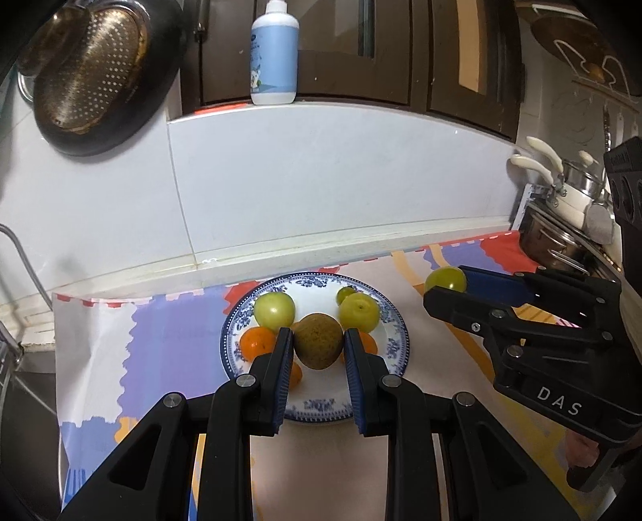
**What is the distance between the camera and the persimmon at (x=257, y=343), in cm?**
Its depth is about 23.7 cm.

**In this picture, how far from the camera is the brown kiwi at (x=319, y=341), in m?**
Somewhere near 0.111 m.

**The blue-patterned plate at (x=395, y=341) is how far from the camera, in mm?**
271 mm or so.

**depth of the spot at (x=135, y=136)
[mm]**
The spot at (x=135, y=136) sits about 197 mm away.

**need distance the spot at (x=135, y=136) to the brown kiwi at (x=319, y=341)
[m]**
It comes to 0.302 m.

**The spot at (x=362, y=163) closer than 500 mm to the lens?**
Yes

